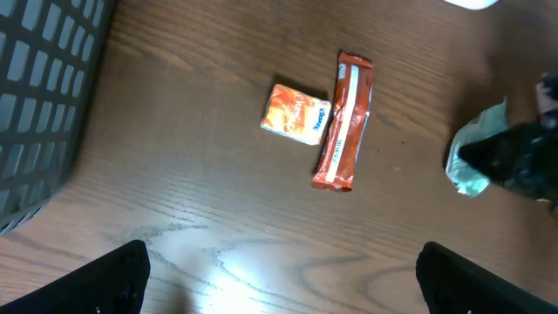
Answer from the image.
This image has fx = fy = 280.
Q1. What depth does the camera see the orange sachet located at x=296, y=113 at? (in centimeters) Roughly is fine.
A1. ~33 cm

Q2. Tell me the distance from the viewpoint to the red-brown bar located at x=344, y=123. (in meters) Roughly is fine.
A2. ~0.35 m

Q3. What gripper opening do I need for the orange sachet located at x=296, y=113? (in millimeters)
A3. ~74 mm

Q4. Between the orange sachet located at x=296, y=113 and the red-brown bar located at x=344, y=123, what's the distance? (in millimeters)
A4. ~62 mm

